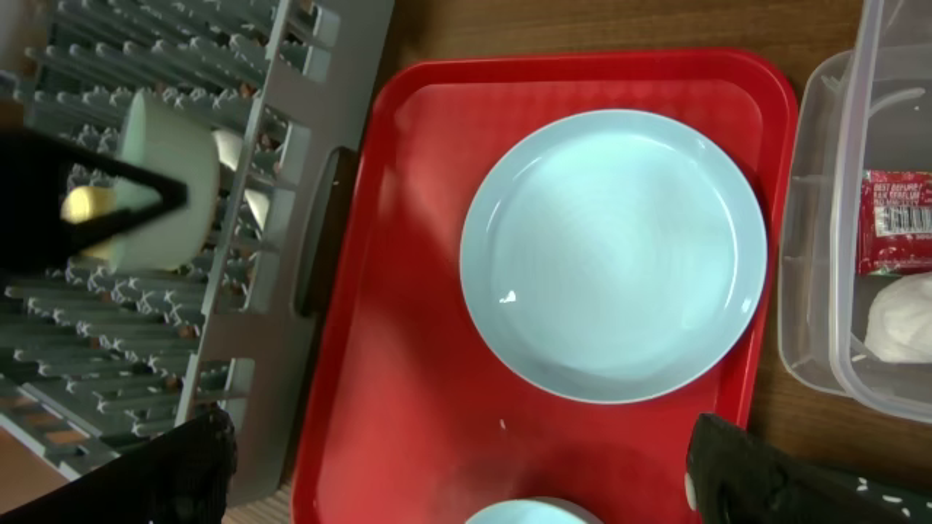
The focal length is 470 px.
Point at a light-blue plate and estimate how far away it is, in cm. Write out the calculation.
Location: (613, 248)
Edges: (460, 256), (766, 256)
Apparent span = 766 − 460 = 306 px
Physical span ≈ 18.6 cm
Distance from the camera = focal length × physical span / apparent span = 470 × 18.6 / 306 = 28.6 cm
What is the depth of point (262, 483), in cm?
38.1
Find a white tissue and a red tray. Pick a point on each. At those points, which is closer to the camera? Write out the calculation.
White tissue: at (897, 341), depth ≈ 21.7 cm
Red tray: at (439, 438), depth ≈ 34.3 cm
Comparison: 21.7 < 34.3
Answer: white tissue
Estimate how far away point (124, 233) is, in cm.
24.6
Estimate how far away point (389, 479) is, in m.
0.35
